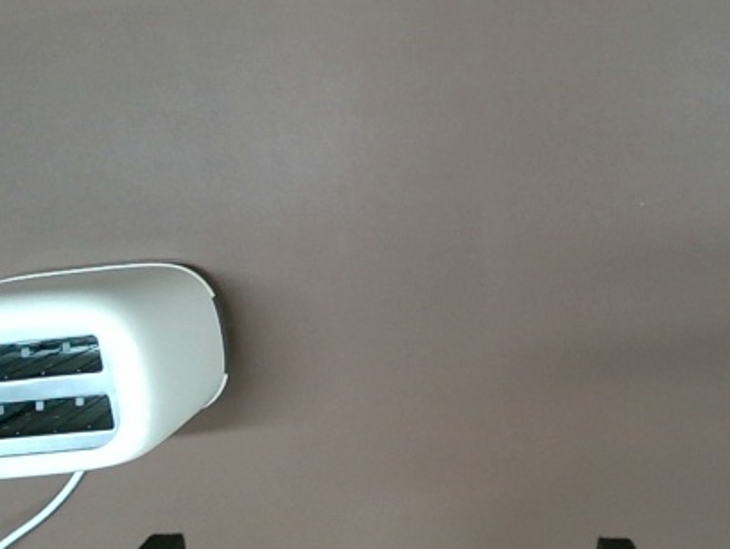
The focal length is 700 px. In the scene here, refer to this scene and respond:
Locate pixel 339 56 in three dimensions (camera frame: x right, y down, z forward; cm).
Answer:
(-1.9, -18.1, 59.7)

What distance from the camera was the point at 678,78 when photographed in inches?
22.20

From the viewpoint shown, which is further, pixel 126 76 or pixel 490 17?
pixel 126 76

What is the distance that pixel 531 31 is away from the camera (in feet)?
1.885

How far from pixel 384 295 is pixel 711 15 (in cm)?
35.8

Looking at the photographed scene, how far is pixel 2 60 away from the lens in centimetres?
63.3

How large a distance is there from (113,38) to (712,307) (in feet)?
1.849

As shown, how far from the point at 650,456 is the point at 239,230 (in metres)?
0.422

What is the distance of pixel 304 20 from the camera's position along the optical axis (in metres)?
0.597

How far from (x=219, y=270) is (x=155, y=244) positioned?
0.200 feet

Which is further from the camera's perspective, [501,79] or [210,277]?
[210,277]

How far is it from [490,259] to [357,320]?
5.09 inches

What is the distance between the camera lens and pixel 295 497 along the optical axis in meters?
0.651

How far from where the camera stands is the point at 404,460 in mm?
633

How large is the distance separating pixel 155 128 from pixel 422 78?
0.233 meters

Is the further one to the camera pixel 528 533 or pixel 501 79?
pixel 528 533

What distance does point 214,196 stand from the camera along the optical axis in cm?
62.5

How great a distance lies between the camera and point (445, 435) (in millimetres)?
626

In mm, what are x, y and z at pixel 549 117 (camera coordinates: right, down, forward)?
(156, -132, 581)

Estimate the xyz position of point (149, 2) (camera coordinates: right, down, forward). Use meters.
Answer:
(-0.177, -0.225, 0.612)

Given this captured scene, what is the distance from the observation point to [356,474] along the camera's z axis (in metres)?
0.641
